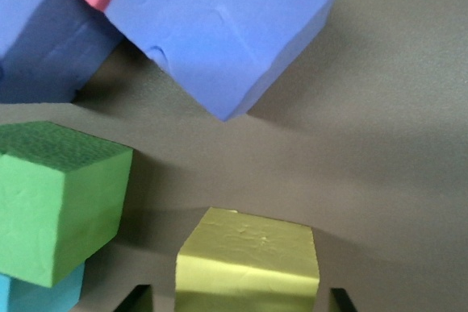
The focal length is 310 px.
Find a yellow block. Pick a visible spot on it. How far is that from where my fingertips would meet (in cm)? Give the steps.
Where the fingertips would meet: pixel (241, 304), depth ≈ 16.4 cm
Yellow block: pixel (244, 297), depth ≈ 13.7 cm
Forward = object depth - fingertip depth = 13.7 - 16.4 = -2.7 cm
Right of the fingertips ≈ 0.3 cm
Down from the fingertips ≈ -1.3 cm
Distance = √(forward² + right² + down²) = √((-2.7)² + 0.3² + (-1.3)²) = 3.0 cm
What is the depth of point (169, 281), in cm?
20.9
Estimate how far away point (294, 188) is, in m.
0.182
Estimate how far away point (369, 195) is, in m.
0.179
